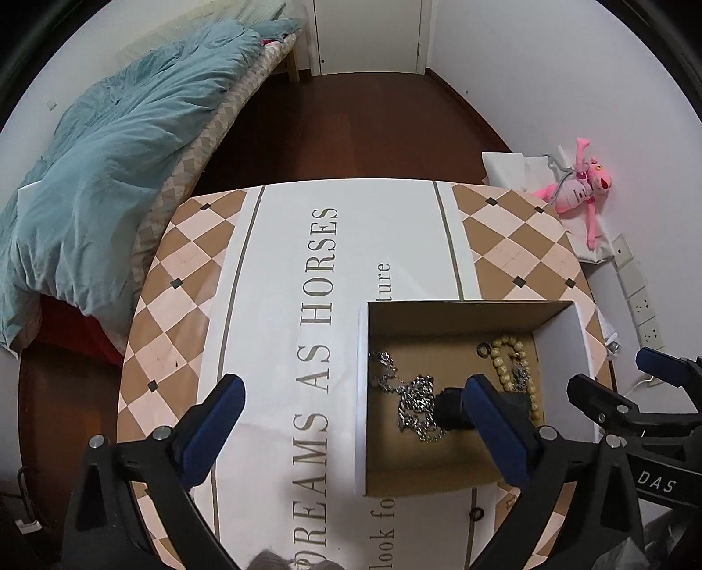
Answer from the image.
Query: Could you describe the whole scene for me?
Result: A gripper with dark blue pads is held over a table with a brown-and-cream checkered pattern and a white lettered band, where an open box holds chains, beads and a dark object. Behind the table is a room with a dark reddish-brown floor, a bed with rumpled blue-green bedding on the left and a white door at the back. A pink plush toy sits by the white wall on the right.
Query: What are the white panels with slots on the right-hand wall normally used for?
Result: They are power sockets, normally used for plugging in electrical devices.
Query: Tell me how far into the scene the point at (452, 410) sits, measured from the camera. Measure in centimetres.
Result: 16.8 centimeters
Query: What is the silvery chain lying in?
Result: The silvery chain is lying in an open cardboard box.
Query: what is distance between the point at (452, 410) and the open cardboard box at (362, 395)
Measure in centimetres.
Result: 7.3 centimeters
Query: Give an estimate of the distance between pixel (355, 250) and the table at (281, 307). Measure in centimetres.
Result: 9.4 centimeters
